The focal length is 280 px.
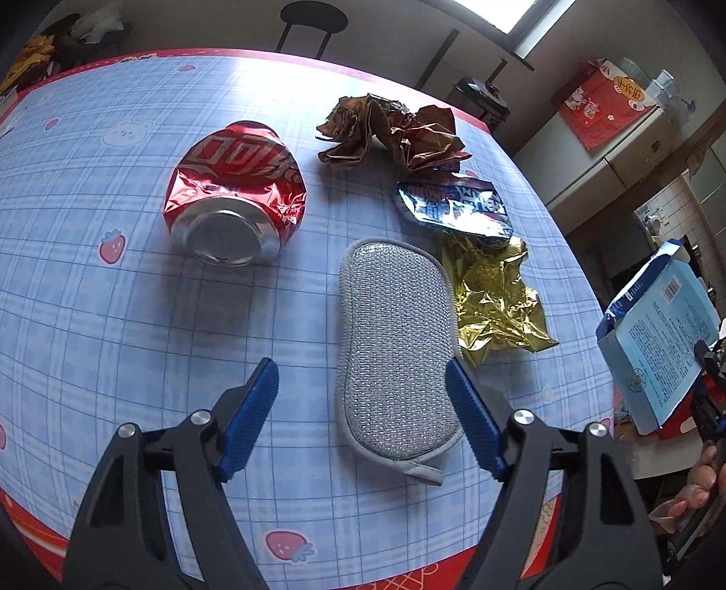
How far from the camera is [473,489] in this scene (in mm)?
171

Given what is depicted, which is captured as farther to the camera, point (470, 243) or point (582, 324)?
point (582, 324)

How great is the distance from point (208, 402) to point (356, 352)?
0.319 ft

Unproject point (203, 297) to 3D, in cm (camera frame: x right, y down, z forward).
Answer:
(-10.4, 0.4, 16.1)

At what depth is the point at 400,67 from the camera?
1.02 meters

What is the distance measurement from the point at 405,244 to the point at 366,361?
102 mm

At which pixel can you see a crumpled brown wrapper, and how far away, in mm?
[390, 132], 232 mm

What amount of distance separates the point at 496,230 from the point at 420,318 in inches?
4.62

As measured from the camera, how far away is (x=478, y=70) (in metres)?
1.03

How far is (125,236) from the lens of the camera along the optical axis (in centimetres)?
15.0

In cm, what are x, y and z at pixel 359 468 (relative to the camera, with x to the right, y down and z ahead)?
(-0.3, 11.3, 15.3)

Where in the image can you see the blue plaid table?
[113,317]

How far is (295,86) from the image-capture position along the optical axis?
0.30m

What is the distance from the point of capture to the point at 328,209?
0.23 m

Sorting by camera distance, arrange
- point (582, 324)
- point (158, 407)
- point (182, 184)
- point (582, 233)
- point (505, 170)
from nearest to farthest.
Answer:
point (158, 407) < point (182, 184) < point (582, 324) < point (505, 170) < point (582, 233)

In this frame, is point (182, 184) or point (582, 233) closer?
point (182, 184)

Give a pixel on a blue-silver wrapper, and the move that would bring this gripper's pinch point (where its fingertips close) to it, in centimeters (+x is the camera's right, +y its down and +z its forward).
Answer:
[453, 207], offset (8.7, -11.5, 11.9)

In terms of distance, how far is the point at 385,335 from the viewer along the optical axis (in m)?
0.18

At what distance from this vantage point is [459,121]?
430 millimetres

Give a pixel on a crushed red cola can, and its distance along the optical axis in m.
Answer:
(236,181), 0.174 m

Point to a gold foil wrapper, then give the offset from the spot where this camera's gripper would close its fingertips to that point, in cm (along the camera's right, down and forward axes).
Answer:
[494, 299], offset (12.3, -2.7, 11.2)

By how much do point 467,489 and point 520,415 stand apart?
0.521 feet

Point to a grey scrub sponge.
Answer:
(395, 336)
